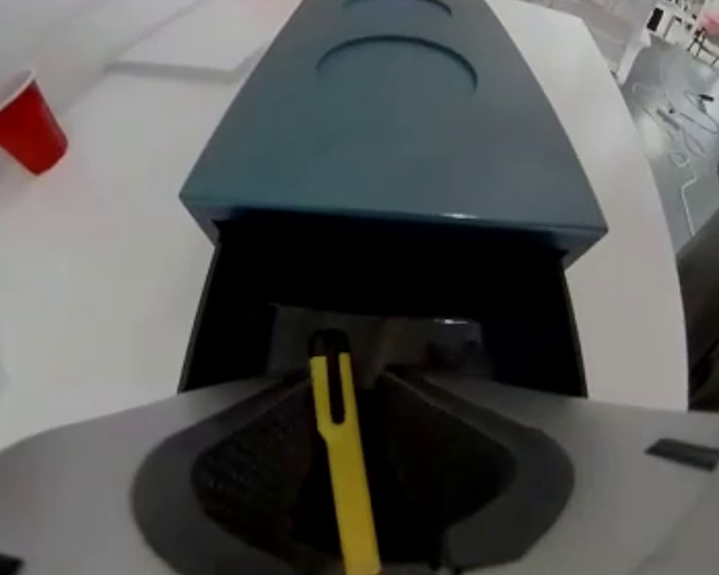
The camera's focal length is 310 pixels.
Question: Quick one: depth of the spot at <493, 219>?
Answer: Around 9.3 centimetres.

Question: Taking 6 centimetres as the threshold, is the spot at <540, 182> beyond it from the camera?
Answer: Yes.

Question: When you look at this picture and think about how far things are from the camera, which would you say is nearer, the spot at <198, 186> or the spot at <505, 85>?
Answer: The spot at <198, 186>.

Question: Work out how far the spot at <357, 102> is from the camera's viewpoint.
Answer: Around 11.3 centimetres.

